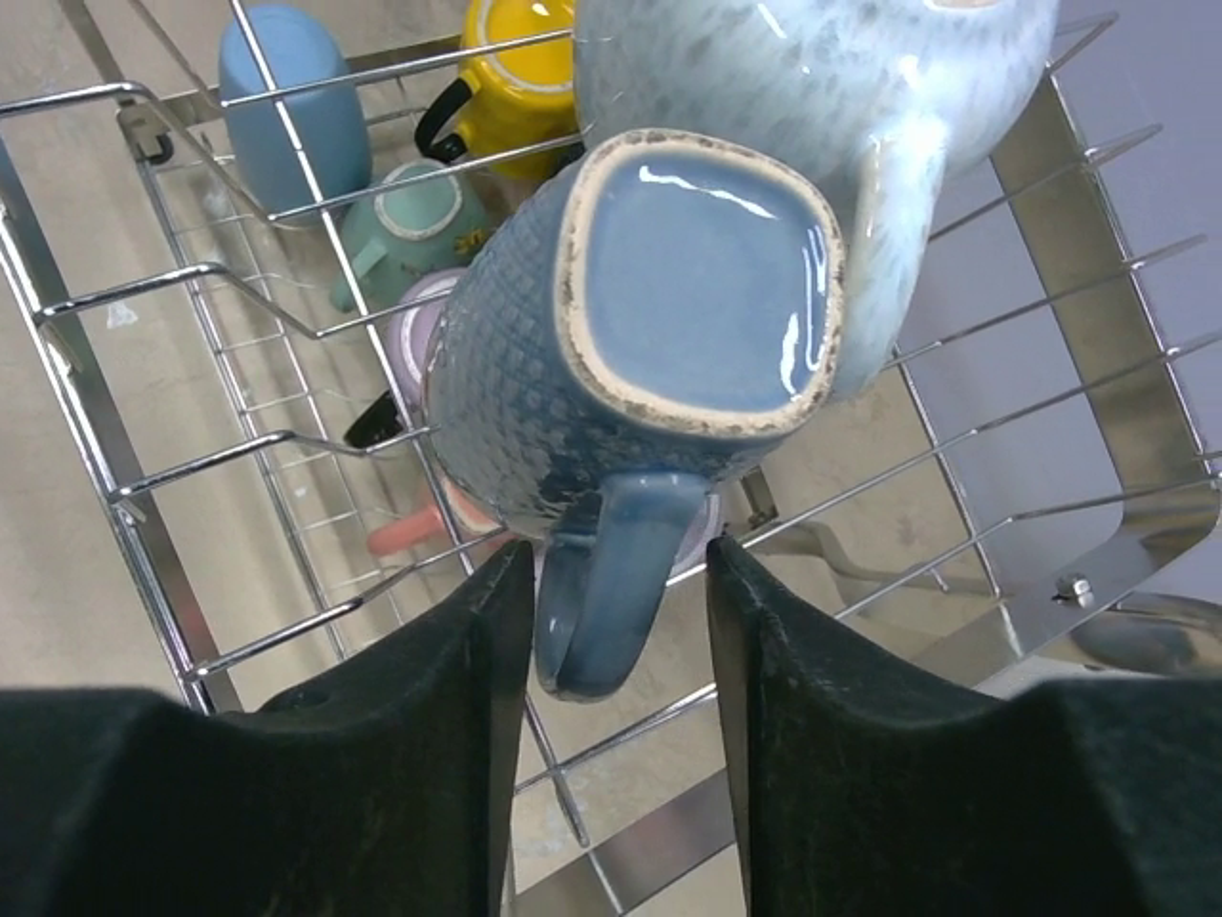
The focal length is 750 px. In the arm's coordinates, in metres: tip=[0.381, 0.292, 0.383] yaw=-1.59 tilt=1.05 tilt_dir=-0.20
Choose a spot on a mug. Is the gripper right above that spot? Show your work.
Mug: pixel (638, 339)
Going straight down, the gripper lands at: (618, 548)
Gap right in the picture ≈ -0.012 m (as if seen from straight overhead; perspective puts the point's pixel right of the landing spot)
Gap up in the picture ≈ 0.026 m
Picture right, in the arm's axes = (cos(yaw), sin(yaw)) = (cos(-1.59), sin(-1.59)) = (-0.019, -1.000)
Picture up, in the arm's axes = (-sin(yaw), cos(yaw)) = (1.000, -0.019)
Move = gap right · picture right + gap up · picture up = -0.012 · (-0.019, -1.000) + 0.026 · (1.000, -0.019) = (0.026, 0.012) m
Target = tip + move = (0.381, 0.292) + (0.026, 0.012) = (0.407, 0.304) m
Length of the move = √(0.026² + 0.012²) = 0.029 m
Lined up (within 0.02 m)? 0.029 ≥ 0.02, so no
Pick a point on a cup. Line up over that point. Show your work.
Cup: pixel (510, 96)
Going straight down, the gripper lands at: (618, 548)
Gap right in the picture ≈ 0.011 m (as if seen from straight overhead; perspective puts the point's pixel left of the landing spot)
Gap up in the picture ≈ 0.251 m
Picture right, in the arm's axes = (cos(yaw), sin(yaw)) = (cos(-1.59), sin(-1.59)) = (-0.019, -1.000)
Picture up, in the arm's axes = (-sin(yaw), cos(yaw)) = (1.000, -0.019)
Move = gap right · picture right + gap up · picture up = 0.011 · (-0.019, -1.000) + 0.251 · (1.000, -0.019) = (0.251, -0.016) m
Target = tip + move = (0.381, 0.292) + (0.251, -0.016) = (0.632, 0.276) m
Length of the move = √(0.251² + (-0.016)²) = 0.252 m
Lined up before moving (within 0.02 m)? 0.252 ≥ 0.02, so no
